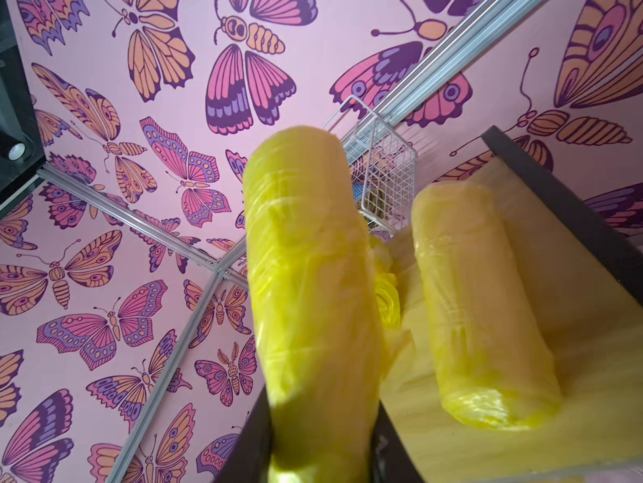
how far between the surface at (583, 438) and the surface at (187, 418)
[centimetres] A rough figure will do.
Close to 92 cm.
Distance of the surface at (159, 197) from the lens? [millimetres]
Estimated at 739 mm.
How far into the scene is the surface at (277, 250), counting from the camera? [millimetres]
It's about 80 mm away.
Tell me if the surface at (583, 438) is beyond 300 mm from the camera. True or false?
False
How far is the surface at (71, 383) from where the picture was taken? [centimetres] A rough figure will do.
That's 67 cm.
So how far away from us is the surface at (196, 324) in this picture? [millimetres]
I'd say 853 mm.
